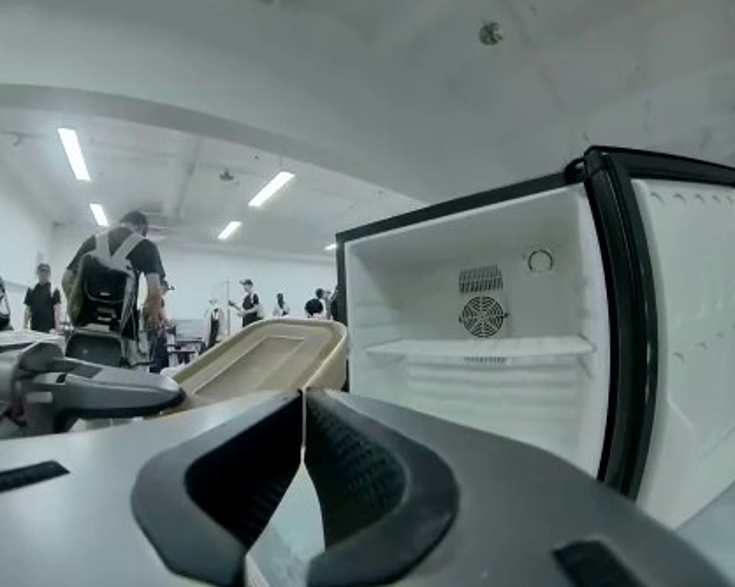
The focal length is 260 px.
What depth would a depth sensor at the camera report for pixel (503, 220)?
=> 36.9 cm
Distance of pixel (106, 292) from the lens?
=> 83.9 cm
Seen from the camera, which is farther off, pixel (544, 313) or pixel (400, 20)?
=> pixel (400, 20)
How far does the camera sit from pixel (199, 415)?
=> 7.5 cm
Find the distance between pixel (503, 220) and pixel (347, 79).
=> 199.3 cm
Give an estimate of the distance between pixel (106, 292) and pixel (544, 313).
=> 152.3 cm
